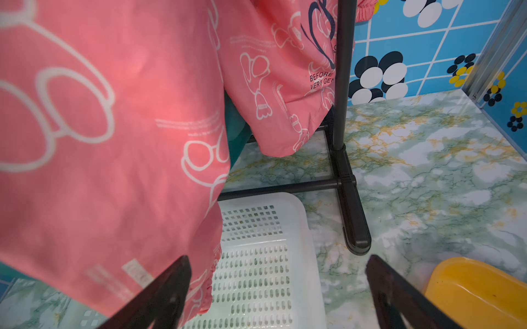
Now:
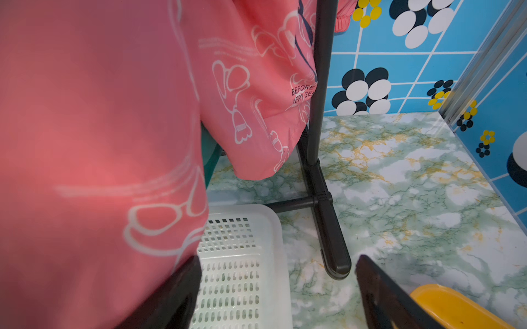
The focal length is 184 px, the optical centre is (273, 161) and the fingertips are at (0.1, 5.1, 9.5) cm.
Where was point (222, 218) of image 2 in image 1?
[251, 207]
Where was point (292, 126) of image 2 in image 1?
[313, 111]
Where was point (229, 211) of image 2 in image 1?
[256, 200]
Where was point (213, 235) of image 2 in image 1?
[244, 223]
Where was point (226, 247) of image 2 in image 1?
[256, 235]
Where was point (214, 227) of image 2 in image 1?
[245, 216]
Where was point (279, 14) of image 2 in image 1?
[286, 14]
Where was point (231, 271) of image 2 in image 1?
[262, 255]
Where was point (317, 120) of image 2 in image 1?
[342, 106]
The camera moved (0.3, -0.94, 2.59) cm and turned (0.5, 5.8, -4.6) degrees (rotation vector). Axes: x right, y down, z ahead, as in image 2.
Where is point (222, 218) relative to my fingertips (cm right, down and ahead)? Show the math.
Same point in image 1: (251, 207)
Lens distortion: small, but non-square pixels can throw off triangulation
Depth by eye ≈ 27.2 cm
Right of the camera ≈ -7.6 cm
Down from the camera ≈ 8.0 cm
From the fingertips = (right, down, depth) − fingertips = (-7.6, 8.0, 27.2) − (0.1, 5.1, 9.5) = (-7.7, 2.9, 17.7) cm
Between the fingers? no
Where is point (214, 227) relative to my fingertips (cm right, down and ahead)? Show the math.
Same point in image 1: (245, 216)
Lens distortion: small
Without the rotation = (245, 216) rotated by (-0.5, -5.8, 4.6) degrees = (221, 216)
Parallax in y = 216 − 227 = -11 px
Pixels from centre = 216 − 161 = 55 px
Depth = (focal length × move down − pixels from centre × move ahead) / parallax = (184 × (-0.94) − 55 × 2.59) / (-11) = (-172.96 − 142.45) / (-11) = -315.41 / (-11) = 28.7 cm
Right of the camera ≈ -9.2 cm
Down from the camera ≈ 9.7 cm
From the fingertips = (right, down, depth) − fingertips = (-9.2, 9.7, 28.7) − (0.1, 5.1, 9.5) = (-9.3, 4.6, 19.2) cm
Between the fingers? no
